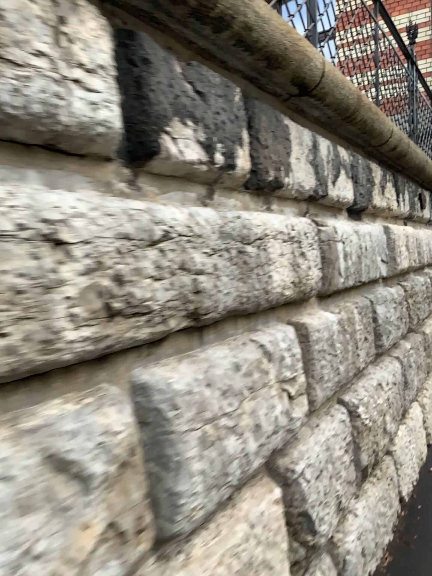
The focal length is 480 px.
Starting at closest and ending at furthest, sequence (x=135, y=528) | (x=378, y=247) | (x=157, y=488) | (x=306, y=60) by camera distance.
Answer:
(x=135, y=528), (x=157, y=488), (x=306, y=60), (x=378, y=247)

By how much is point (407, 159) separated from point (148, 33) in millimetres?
2687

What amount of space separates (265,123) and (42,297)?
4.06 feet

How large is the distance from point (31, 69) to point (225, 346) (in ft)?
2.86

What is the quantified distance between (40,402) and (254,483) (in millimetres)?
830

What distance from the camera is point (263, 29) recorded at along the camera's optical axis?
1468 millimetres

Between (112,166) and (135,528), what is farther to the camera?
(112,166)

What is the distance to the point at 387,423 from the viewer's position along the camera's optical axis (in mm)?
2756

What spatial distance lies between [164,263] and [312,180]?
1234mm

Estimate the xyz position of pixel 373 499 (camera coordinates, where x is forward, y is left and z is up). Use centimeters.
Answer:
(240, -79, -109)

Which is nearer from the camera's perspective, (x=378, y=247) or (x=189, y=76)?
(x=189, y=76)

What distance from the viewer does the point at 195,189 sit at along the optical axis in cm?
147

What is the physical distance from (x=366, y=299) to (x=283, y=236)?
3.70 ft

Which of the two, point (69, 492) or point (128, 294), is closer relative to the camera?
point (69, 492)

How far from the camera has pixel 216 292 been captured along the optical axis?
133cm

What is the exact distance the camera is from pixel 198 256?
50.0 inches

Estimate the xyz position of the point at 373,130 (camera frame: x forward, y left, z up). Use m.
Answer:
(2.75, -0.90, 0.86)

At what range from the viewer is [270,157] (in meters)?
1.81

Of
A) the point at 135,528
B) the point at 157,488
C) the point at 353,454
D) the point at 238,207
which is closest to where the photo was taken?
the point at 135,528

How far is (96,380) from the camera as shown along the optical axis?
1.02 metres

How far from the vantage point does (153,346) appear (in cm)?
124

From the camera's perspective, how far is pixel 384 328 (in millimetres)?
2977

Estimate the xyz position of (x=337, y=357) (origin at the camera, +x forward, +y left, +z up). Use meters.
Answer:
(2.20, -0.56, -0.35)
